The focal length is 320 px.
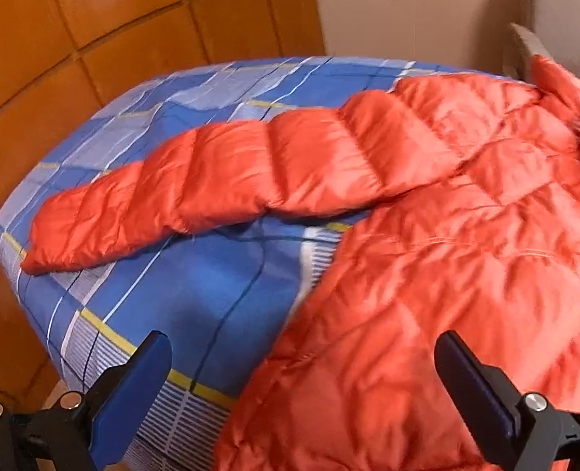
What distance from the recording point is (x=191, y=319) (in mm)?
194

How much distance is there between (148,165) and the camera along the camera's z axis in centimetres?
29.7

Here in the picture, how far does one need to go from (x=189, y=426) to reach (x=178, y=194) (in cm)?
16.1

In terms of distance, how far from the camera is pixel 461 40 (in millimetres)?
1032

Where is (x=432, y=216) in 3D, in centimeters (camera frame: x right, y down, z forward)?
(8.3, -1.1, 17.5)

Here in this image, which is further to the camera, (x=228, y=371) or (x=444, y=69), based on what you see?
(x=444, y=69)

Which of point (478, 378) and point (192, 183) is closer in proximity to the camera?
point (478, 378)

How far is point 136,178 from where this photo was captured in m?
0.297

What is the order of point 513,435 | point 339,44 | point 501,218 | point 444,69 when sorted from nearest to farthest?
point 513,435
point 501,218
point 444,69
point 339,44

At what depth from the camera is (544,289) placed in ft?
0.385

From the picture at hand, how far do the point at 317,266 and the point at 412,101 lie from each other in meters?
0.188

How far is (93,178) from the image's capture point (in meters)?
0.380

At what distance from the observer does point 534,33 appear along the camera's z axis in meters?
0.599

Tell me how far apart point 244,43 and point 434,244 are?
1116mm

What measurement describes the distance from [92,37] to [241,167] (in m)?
0.728

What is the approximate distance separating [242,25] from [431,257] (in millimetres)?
1129

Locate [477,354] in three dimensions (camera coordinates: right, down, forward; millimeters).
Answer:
(79, 50, 112)

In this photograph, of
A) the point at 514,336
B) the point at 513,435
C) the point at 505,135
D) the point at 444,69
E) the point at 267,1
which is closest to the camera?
the point at 513,435

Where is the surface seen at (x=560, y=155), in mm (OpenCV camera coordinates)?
(228, -70, 193)

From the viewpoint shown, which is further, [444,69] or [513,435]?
[444,69]

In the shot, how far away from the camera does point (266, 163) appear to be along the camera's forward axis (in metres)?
0.236

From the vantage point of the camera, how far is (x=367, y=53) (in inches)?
52.95

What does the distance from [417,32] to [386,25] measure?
0.149 metres
